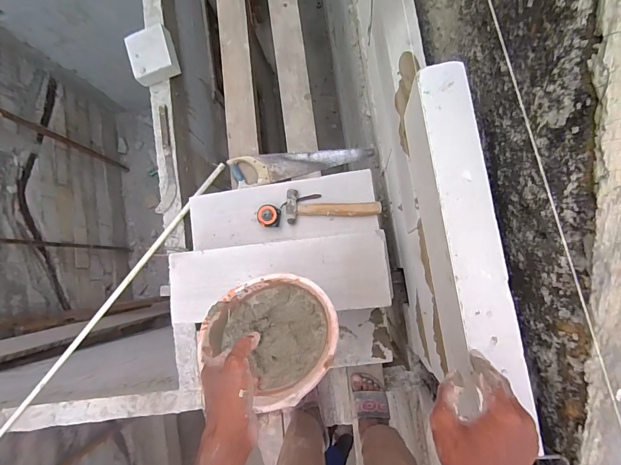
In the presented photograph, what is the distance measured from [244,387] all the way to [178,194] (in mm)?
1246

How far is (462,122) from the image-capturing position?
554 millimetres

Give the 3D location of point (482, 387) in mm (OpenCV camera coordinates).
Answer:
(185, 167, 379)

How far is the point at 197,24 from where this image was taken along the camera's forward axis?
2.073 meters

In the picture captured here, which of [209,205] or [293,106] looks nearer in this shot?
[209,205]

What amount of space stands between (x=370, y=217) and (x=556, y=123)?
64.3cm

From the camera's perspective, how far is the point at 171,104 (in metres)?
1.583

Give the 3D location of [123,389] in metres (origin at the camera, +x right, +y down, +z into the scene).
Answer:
(-0.858, 0.722, 1.616)

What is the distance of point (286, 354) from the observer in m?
0.695

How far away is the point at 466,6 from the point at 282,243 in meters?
0.666

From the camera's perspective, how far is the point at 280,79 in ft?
4.440

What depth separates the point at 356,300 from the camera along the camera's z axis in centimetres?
94.9

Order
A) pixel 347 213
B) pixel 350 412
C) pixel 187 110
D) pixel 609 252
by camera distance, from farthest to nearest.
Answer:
pixel 187 110 > pixel 350 412 > pixel 347 213 > pixel 609 252

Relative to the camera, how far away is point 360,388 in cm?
117.7

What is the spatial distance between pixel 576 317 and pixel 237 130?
1.191m

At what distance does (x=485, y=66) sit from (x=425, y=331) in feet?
2.013

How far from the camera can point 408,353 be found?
1.319 metres

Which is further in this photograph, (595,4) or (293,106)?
(293,106)

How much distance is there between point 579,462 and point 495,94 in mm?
610

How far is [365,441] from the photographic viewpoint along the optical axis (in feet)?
3.524

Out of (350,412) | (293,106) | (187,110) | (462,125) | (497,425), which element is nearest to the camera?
(497,425)

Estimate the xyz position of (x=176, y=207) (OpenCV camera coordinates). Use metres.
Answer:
(-0.564, -0.105, 1.488)

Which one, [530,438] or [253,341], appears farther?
[253,341]
